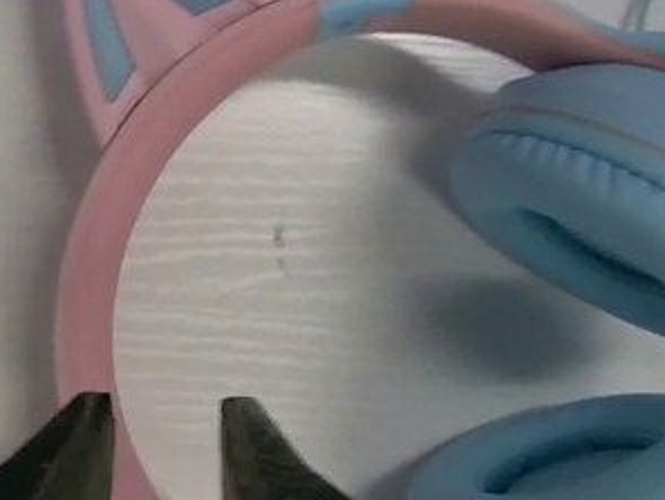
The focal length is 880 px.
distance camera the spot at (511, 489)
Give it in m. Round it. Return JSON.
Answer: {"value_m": 0.22}
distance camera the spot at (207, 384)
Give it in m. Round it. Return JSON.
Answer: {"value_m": 0.23}
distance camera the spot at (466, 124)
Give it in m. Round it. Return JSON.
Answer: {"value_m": 0.26}
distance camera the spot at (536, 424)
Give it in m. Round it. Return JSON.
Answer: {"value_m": 0.23}
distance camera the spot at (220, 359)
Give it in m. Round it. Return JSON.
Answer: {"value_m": 0.23}
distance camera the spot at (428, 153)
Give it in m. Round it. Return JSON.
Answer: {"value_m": 0.25}
